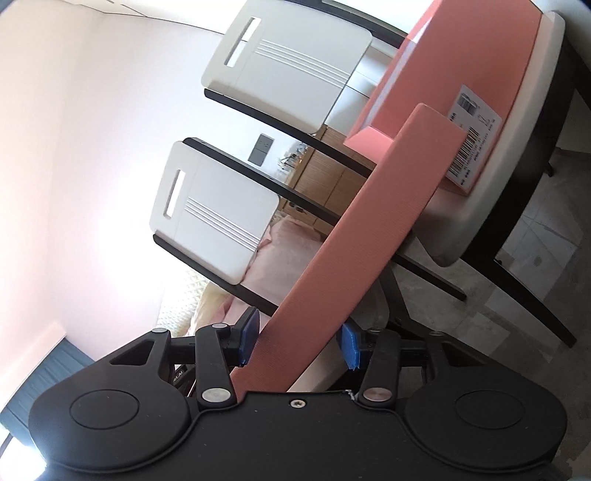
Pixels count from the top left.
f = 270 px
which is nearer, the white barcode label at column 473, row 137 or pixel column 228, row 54 the white barcode label at column 473, row 137
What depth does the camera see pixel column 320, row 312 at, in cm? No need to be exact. around 12 centimeters
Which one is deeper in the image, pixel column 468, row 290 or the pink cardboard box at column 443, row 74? pixel column 468, row 290
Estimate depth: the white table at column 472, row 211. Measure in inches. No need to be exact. around 8 inches
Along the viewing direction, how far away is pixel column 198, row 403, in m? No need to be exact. around 0.05 meters
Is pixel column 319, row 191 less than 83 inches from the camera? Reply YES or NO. YES
